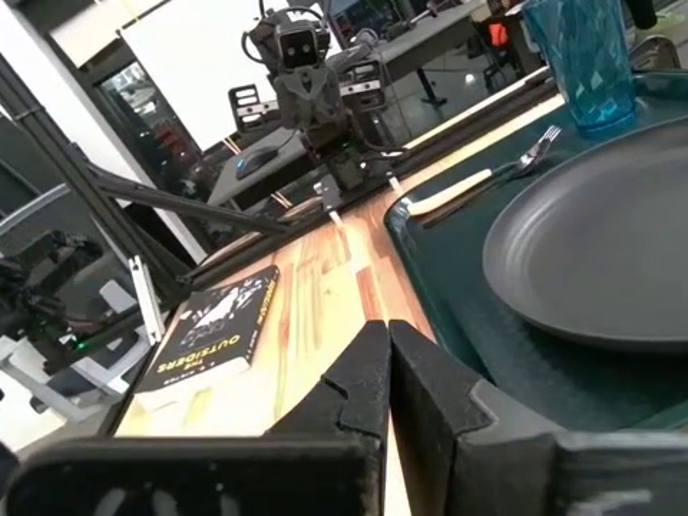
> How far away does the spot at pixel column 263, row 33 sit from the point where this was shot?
58.9 centimetres.
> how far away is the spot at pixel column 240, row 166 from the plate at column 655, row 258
96.7 centimetres.
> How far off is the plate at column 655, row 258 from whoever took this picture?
31.0 centimetres.
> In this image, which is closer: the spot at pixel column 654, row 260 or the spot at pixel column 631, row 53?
The spot at pixel column 654, row 260.
